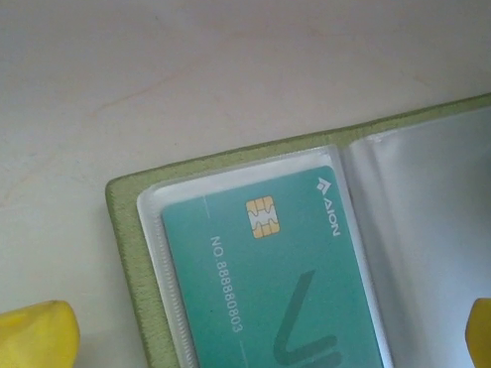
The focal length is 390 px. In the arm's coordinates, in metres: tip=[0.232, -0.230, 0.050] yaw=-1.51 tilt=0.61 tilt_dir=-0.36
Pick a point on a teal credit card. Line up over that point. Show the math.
Teal credit card: at (282, 328)
Going straight down, the gripper lands at: (254, 304)
Error right in the image: about 0.009 m
Error up in the image: about -0.008 m
Image right, in the arm's axes = (cos(yaw), sin(yaw)) = (cos(-1.51), sin(-1.51)) = (0.061, -0.998)
Image up, in the arm's axes = (-sin(yaw), cos(yaw)) = (0.998, 0.061)
Move = error right * image right + error up * image up = 0.009 * (0.061, -0.998) + (-0.008) * (0.998, 0.061) = (-0.007, -0.009) m
Target = tip + move = (0.232, -0.230) + (-0.007, -0.009) = (0.225, -0.239) m
Length of the move = sqrt((-0.007)^2 + (-0.009)^2) = 0.011 m
Lined up before the move (within 0.02 m)? 0.011 < 0.02, so yes
